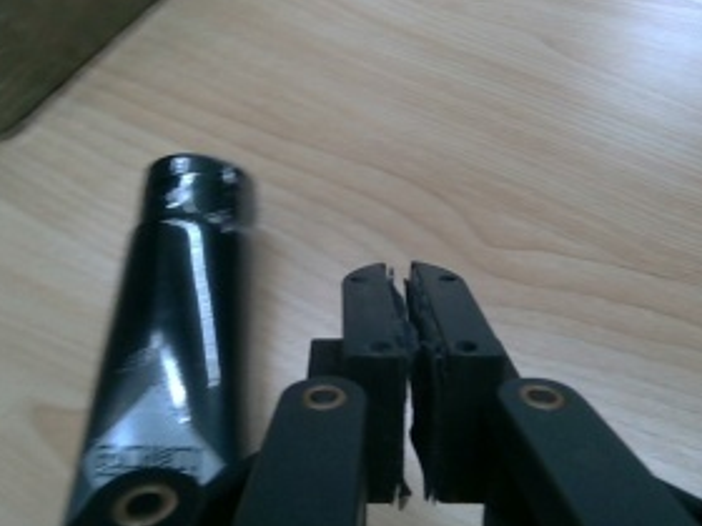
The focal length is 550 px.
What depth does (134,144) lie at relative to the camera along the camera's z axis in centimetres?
22.8

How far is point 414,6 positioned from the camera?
0.258 meters

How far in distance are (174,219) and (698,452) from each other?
167 mm

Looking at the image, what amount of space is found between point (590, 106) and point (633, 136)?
0.021 metres

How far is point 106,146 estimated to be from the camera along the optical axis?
228mm

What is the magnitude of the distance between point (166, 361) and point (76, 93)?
159 mm

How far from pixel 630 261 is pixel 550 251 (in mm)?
26

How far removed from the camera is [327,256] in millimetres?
193

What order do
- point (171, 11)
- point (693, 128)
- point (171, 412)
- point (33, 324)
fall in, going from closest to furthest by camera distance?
point (171, 412) < point (33, 324) < point (693, 128) < point (171, 11)

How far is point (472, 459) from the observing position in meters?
0.076

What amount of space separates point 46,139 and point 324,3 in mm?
141

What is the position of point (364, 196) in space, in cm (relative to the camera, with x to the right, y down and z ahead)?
(0.5, -2.5, 20.5)

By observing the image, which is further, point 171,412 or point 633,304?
point 633,304

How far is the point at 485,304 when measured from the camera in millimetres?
179

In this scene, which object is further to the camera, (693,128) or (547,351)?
(693,128)

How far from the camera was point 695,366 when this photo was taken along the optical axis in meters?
0.164

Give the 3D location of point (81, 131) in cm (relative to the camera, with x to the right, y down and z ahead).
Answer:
(-11.5, -5.6, 23.4)

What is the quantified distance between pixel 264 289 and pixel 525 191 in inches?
3.98

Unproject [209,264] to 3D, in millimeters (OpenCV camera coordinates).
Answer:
(-42, 0, 161)

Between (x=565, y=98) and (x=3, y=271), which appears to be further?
(x=565, y=98)

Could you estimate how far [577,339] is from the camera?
17.1 cm

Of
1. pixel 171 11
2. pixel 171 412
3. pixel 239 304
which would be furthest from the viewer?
pixel 171 11

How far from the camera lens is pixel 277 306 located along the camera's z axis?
0.606 ft
